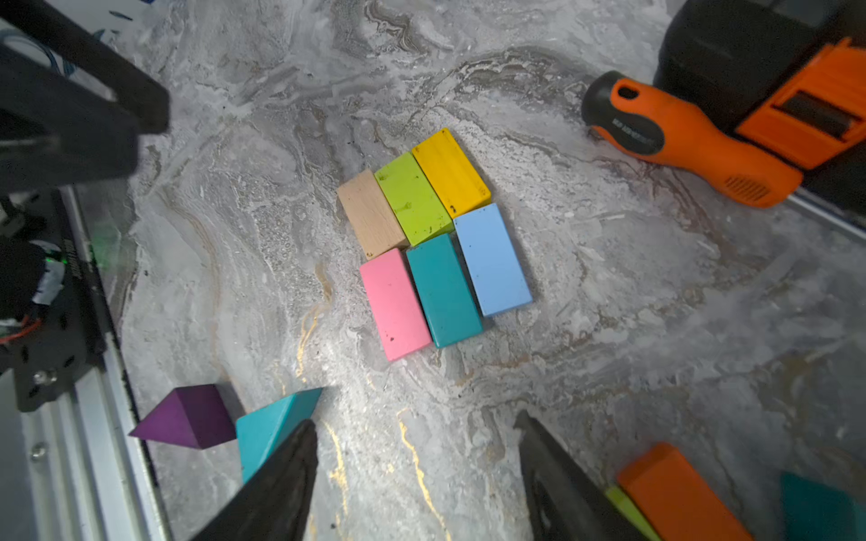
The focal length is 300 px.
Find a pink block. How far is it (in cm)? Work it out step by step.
Location: (404, 333)
Edge pixels: (378, 256), (410, 352)
Size in pixels = sqrt((410 - 378)^2 + (352 - 256)^2) = 101 px
Real size: about 5.0 cm
Distance from the camera = focal length * real size / size in pixels = 300 * 5.0 / 101 = 14.9 cm
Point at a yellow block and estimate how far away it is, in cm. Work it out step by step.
Location: (452, 175)
Edge pixels: (432, 187), (470, 163)
Size in pixels = sqrt((470 - 432)^2 + (187 - 163)^2) = 45 px
Real size: about 2.2 cm
Distance from the camera = focal length * real size / size in pixels = 300 * 2.2 / 45 = 14.7 cm
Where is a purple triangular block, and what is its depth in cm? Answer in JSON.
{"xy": [203, 427], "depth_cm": 16.9}
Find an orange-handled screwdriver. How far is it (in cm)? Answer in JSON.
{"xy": [656, 126], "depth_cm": 12.8}
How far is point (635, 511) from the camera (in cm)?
10.9
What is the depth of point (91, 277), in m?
0.238
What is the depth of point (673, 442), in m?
0.113
